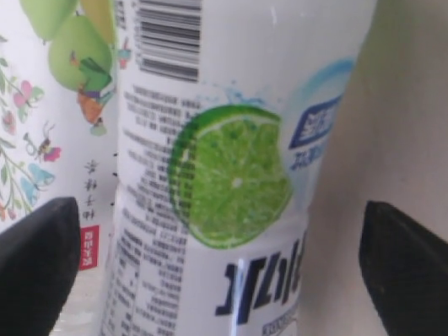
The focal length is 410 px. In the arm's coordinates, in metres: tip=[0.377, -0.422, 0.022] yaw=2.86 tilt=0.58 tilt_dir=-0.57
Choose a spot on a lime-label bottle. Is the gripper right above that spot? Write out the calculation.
Lime-label bottle: at (231, 181)
Going straight down, the gripper lands at: (227, 229)
Offset right in the image ~ 0.011 m
Offset up in the image ~ 0.022 m
Image right, in the arm's axes = (cos(yaw), sin(yaw)) = (cos(2.86), sin(2.86)) = (-0.961, 0.278)
Image up, in the arm's axes = (-sin(yaw), cos(yaw)) = (-0.278, -0.961)
Move = offset right * image right + offset up * image up = 0.011 * (-0.961, 0.278) + 0.022 * (-0.278, -0.961) = (-0.017, -0.018) m
Goal = tip + move = (0.377, -0.422) + (-0.017, -0.018) = (0.360, -0.440) m
Length of the move = sqrt((-0.017)**2 + (-0.018)**2) = 0.025 m
Lined up (within 0.02 m)? 0.025 >= 0.02, so no
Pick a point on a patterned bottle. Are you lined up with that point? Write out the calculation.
Patterned bottle: at (28, 78)
Going straight down, the gripper lands at: (227, 229)
Offset right in the image ~ -0.061 m
Offset up in the image ~ 0.042 m
Image right, in the arm's axes = (cos(yaw), sin(yaw)) = (cos(2.86), sin(2.86)) = (-0.961, 0.278)
Image up, in the arm's axes = (-sin(yaw), cos(yaw)) = (-0.278, -0.961)
Move = offset right * image right + offset up * image up = -0.061 * (-0.961, 0.278) + 0.042 * (-0.278, -0.961) = (0.047, -0.057) m
Goal = tip + move = (0.377, -0.422) + (0.047, -0.057) = (0.424, -0.479) m
Length of the move = sqrt(0.047**2 + (-0.057)**2) = 0.074 m
Lined up (within 0.02 m)? 0.074 >= 0.02, so no
